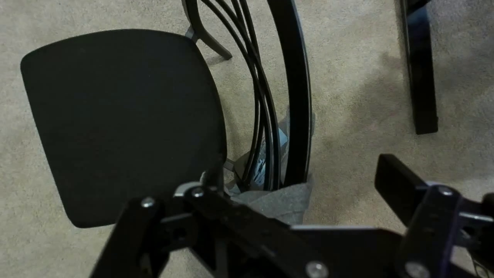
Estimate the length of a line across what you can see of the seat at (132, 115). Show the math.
Physical size ≈ 42.3 cm
Opposite edges: (43, 146), (215, 88)
Size in the image = √((215 - 43)² + (146 - 88)²) = 182 px
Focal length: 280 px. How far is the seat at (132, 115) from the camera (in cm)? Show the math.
Depth = focal length · physical size / size in the image = 280 · 42.3 / 182 = 65.1 cm
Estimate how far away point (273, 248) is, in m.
0.078
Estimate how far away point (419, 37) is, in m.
1.021
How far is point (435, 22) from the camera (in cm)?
108.6
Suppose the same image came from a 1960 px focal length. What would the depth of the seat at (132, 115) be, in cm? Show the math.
Depth = focal length · physical size / size in the image = 1960 · 42.3 / 182 = 455.5 cm
